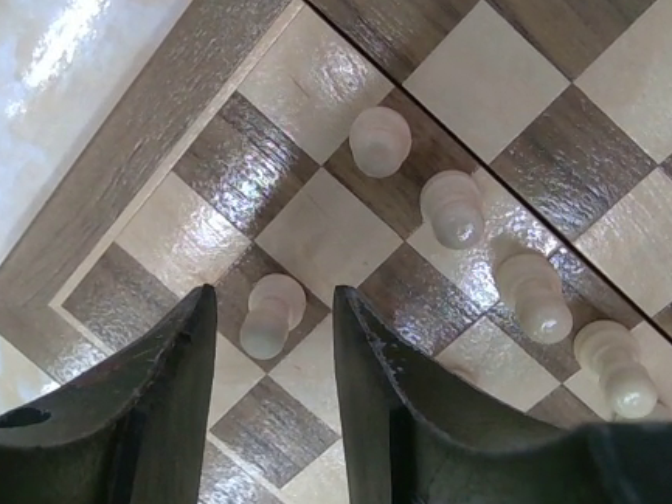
range offset point (526,131) behind point (180,397)	7 centimeters.
camera-to-point (575,253) distance	17 centimeters.
lens-to-point (261,365) distance	19 centimeters.
point (660,27)-point (235,296) closer to camera	Point (660,27).
estimated depth of point (289,352)	18 centimeters.
dist point (660,27) to point (289,352)	13 centimeters.
direct distance point (575,253)–point (526,131)	4 centimeters.
